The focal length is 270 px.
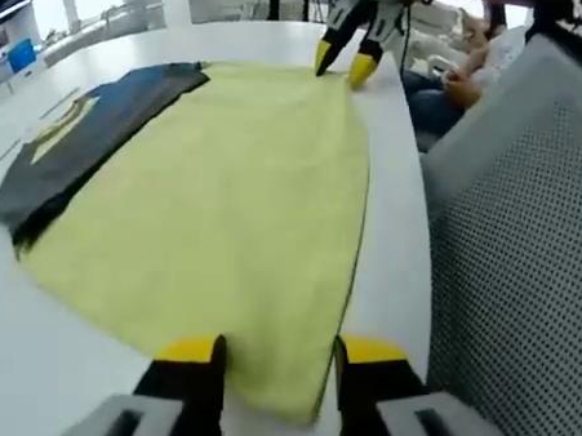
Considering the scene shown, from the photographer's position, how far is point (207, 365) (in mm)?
84

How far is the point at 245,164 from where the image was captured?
0.674 ft

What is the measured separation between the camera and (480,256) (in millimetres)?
144

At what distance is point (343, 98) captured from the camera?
0.928 feet

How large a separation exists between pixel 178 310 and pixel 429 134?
0.937 metres

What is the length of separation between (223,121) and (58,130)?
0.254m

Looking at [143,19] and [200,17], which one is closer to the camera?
[143,19]

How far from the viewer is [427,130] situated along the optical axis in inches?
32.27

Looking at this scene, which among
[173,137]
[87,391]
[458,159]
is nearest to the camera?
[87,391]

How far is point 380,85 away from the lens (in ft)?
1.045

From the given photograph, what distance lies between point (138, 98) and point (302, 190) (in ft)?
0.847

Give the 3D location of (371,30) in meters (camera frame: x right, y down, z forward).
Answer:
(0.100, -0.228, 0.263)

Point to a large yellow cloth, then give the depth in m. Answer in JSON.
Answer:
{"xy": [226, 191], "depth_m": 0.187}

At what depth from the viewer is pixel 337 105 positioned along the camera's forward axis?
27.1cm

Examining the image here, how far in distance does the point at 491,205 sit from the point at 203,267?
189 millimetres

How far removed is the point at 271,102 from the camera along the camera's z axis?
27.1cm

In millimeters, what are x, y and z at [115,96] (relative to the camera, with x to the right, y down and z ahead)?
(-247, -177, 301)

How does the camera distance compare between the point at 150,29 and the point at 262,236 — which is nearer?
the point at 262,236
